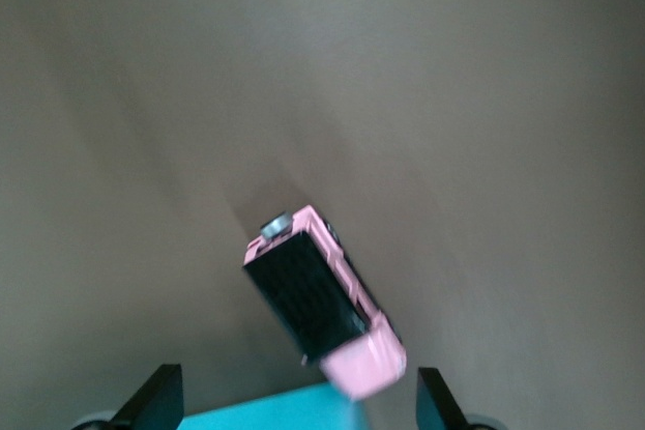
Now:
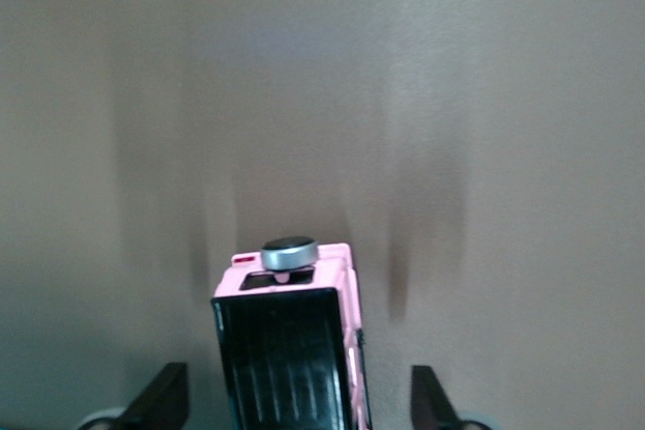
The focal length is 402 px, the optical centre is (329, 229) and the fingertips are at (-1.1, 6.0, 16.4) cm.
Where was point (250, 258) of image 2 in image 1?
[257, 241]
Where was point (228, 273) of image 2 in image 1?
[247, 253]
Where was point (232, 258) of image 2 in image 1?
[247, 246]
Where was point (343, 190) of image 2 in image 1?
[285, 164]
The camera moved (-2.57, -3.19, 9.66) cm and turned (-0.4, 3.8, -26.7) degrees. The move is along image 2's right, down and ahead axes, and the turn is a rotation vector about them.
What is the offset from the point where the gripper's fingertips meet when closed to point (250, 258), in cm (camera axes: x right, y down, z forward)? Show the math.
Same point in image 1: (257, 241)
Lens distortion: small
Without the rotation = (257, 241) rotated by (0.4, -3.8, 26.7) degrees = (233, 198)
Parallax in y = 198 - 258 = -60 px
Pixels from centre = 198 - 229 = -31 px
Depth = (focal length · move down - pixels from centre · move ahead) / parallax = (402 · (-3.19) - (-31) · 9.66) / (-60) = (-1282.38 - (-299.46)) / (-60) = -982.92 / (-60) = 16.4 cm
Right of the camera = (x - centre x) · depth / focal length = (250 - 329) · 16.4 / 402 = -3.2 cm
Down from the camera = (y - centre y) · depth / focal length = (258 - 229) · 16.4 / 402 = 1.2 cm
From the fingertips = (right, down, depth) - fingertips = (-3.2, 1.2, 16.4) - (-1.1, 6.0, 16.4) = (-2.1, -4.8, 0.0) cm
Is that point where the fingertips would close? no
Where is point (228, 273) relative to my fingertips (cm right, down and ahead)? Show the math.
Same point in image 1: (247, 253)
Lens distortion: small
Without the rotation = (247, 253) rotated by (0.4, -3.8, 26.7) degrees = (218, 204)
Parallax in y = 204 - 273 = -69 px
Pixels from centre = 204 - 229 = -25 px
Depth = (focal length · move down - pixels from centre · move ahead) / parallax = (402 · (-3.19) - (-25) · 9.66) / (-69) = (-1282.38 - (-241.5)) / (-69) = -1040.88 / (-69) = 15.1 cm
Right of the camera = (x - centre x) · depth / focal length = (228 - 329) · 15.1 / 402 = -3.8 cm
Down from the camera = (y - centre y) · depth / focal length = (273 - 229) · 15.1 / 402 = 1.7 cm
From the fingertips = (right, down, depth) - fingertips = (-3.8, 1.7, 15.1) - (-1.1, 6.0, 16.4) = (-2.7, -4.3, -1.3) cm
Is that point where the fingertips would close? no
